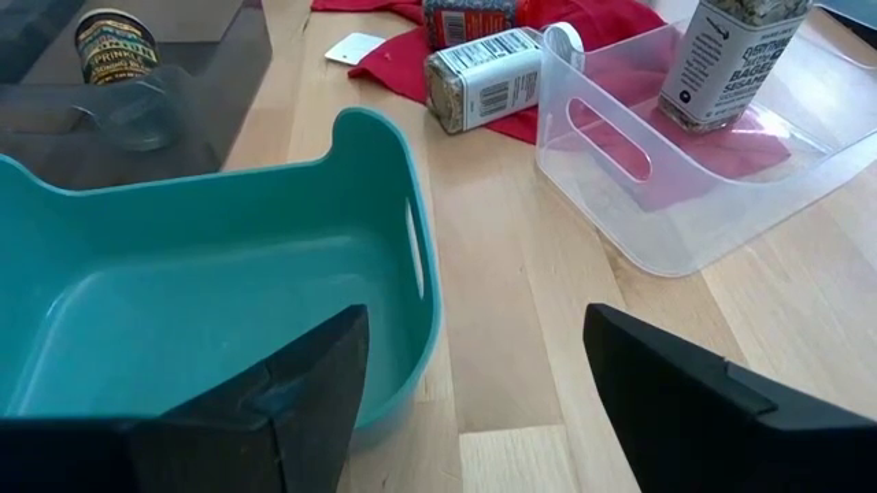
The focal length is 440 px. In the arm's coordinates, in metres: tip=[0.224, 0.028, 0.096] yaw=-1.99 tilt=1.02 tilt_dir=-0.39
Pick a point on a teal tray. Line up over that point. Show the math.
Teal tray: pixel (171, 274)
Spot straight below the gripper: (473, 440)
Offset right in the image ≈ -0.163 m
Offset up in the image ≈ 0.085 m
Image right, in the arm's axes = (cos(yaw), sin(yaw)) = (cos(-1.99), sin(-1.99)) = (-0.407, -0.913)
Image up, in the arm's axes = (-sin(yaw), cos(yaw)) = (0.913, -0.407)
Move = offset right × image right + offset up × image up = -0.163 × (-0.407, -0.913) + 0.085 × (0.913, -0.407) = (0.144, 0.114) m
Target = tip + move = (0.224, 0.028) + (0.144, 0.114) = (0.368, 0.142) m
Distance to move = √(0.144² + 0.114²) = 0.184 m
Lined up already (within 0.02 m)? 0.184 ≥ 0.02, so no
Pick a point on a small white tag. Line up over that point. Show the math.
Small white tag: pixel (354, 47)
Spot straight below the gripper: (473, 440)
Offset right in the image ≈ -0.089 m
Offset up in the image ≈ 0.320 m
Image right, in the arm's axes = (cos(yaw), sin(yaw)) = (cos(-1.99), sin(-1.99)) = (-0.407, -0.913)
Image up, in the arm's axes = (-sin(yaw), cos(yaw)) = (0.913, -0.407)
Move = offset right × image right + offset up × image up = -0.089 × (-0.407, -0.913) + 0.320 × (0.913, -0.407) = (0.328, -0.049) m
Target = tip + move = (0.224, 0.028) + (0.328, -0.049) = (0.552, -0.021) m
Distance to move = √(0.328² + (-0.049)²) = 0.332 m
Lined up already (within 0.02 m)? 0.332 ≥ 0.02, so no
